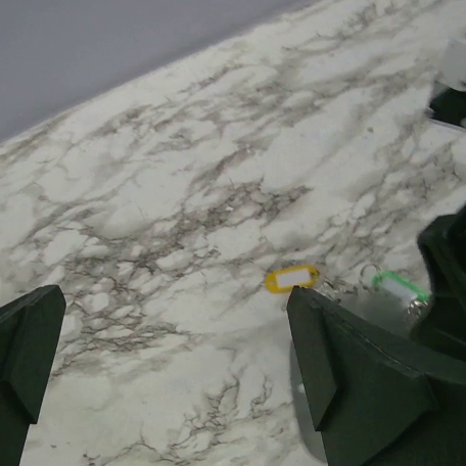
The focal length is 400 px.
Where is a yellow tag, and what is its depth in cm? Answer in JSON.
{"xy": [303, 276], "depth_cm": 37.9}
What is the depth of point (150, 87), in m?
0.602
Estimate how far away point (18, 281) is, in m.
0.465
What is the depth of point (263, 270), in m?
0.394
